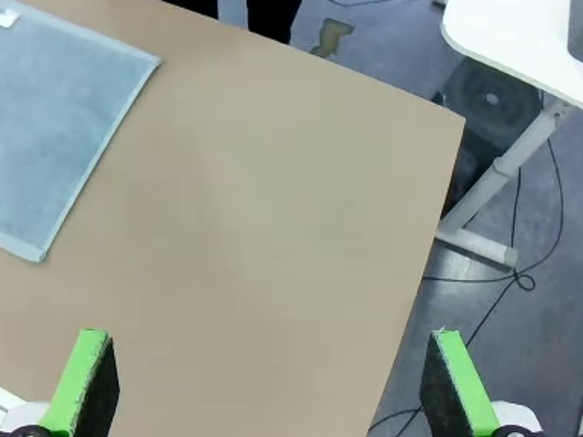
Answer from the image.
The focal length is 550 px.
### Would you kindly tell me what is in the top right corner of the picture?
It is part of a white table.

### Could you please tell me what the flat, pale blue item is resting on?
It is resting on the brown tabletop.

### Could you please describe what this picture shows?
A robot's or hand-held gripper with green-edged fingers is above a mostly bare brown surface with a pale blue cloth-like item on it, while cables, a dark object and part of a white table can be seen beyond.

### Depth check: is the brown tabletop at <271, 218> in front of the surface at <241, 416> from the camera's point of view?
No

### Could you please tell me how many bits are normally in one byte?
One byte normally has eight bits.

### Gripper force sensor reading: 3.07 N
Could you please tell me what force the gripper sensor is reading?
The gripper force sensor is reading 3.07 N.

